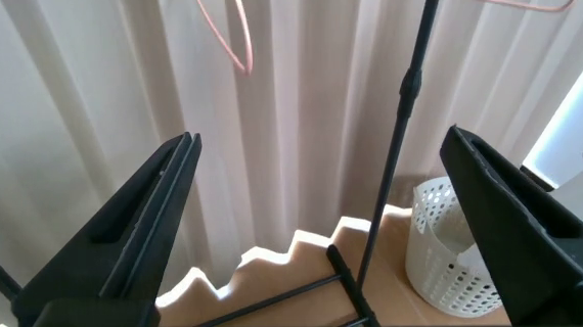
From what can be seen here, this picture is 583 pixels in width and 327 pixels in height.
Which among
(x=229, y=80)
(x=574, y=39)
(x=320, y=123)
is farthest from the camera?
(x=574, y=39)

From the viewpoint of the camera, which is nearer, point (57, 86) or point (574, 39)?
point (57, 86)

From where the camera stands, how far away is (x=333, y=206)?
3.846 feet

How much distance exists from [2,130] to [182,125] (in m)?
0.332

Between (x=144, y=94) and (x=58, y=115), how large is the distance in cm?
17.3

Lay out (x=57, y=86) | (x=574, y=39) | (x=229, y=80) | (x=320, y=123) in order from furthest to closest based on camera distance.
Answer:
(x=574, y=39) → (x=320, y=123) → (x=229, y=80) → (x=57, y=86)

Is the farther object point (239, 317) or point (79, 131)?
point (239, 317)

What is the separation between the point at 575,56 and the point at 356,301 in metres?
1.142

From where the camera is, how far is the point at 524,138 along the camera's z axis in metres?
1.397

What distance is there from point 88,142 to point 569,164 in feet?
5.541

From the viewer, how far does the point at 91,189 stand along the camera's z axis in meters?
0.827

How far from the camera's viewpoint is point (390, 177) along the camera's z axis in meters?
0.753

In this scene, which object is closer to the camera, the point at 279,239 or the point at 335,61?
the point at 335,61

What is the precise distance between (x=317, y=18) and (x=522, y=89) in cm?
86.6

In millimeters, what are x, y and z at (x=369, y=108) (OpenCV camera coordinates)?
(238, -169, 1027)

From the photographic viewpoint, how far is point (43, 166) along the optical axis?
0.730 metres

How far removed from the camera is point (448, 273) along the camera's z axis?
37.03 inches

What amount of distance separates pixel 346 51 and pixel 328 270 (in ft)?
2.593

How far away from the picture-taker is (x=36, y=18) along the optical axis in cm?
53.4

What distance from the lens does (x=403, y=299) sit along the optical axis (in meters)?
1.148

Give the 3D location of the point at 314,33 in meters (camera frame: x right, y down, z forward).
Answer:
(0.053, -0.305, 0.776)

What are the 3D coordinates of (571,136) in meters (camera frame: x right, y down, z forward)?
(1.117, -0.109, 1.323)

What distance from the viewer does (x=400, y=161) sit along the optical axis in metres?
1.227
